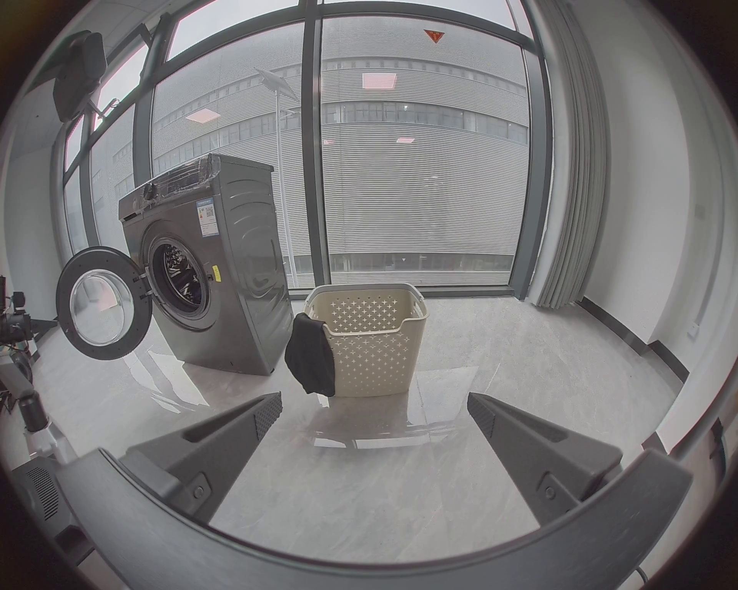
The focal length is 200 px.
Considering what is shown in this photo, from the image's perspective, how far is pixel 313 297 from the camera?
0.70 m

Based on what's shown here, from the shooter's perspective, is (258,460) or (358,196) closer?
(258,460)

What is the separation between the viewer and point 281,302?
0.90 metres

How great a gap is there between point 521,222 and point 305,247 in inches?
61.76

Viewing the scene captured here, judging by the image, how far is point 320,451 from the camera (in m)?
0.51

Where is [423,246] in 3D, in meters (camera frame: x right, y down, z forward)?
(0.366, -0.325, 1.318)

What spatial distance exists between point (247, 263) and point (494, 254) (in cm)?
155.0

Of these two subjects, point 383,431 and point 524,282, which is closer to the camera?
point 383,431

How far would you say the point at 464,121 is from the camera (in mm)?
914

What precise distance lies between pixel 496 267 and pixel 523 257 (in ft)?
0.73

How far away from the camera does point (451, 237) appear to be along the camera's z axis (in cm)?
128.5

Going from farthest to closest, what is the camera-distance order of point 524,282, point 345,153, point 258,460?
1. point 524,282
2. point 345,153
3. point 258,460

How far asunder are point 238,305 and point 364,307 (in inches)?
18.19

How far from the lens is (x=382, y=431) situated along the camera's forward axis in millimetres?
570

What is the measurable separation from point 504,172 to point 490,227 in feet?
1.31

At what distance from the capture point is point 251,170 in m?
0.59

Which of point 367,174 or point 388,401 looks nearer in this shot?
point 388,401

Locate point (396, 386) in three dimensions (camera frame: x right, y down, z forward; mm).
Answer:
(94, 327, 669)

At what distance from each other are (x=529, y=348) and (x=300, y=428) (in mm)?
1134

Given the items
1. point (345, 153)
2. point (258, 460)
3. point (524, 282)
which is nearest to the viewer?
point (258, 460)

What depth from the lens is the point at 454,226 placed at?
1248mm

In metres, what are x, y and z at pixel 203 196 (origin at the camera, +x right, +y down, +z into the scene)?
(-0.471, -0.279, 0.427)

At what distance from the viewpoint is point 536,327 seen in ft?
3.32
